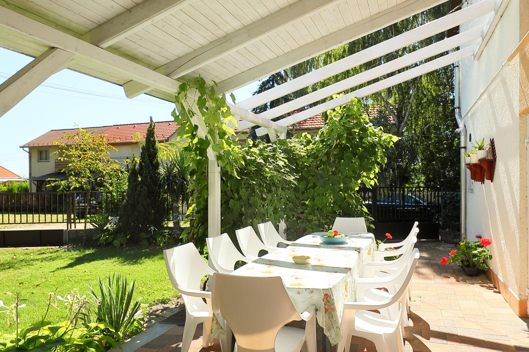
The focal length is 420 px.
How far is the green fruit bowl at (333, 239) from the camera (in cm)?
436.7
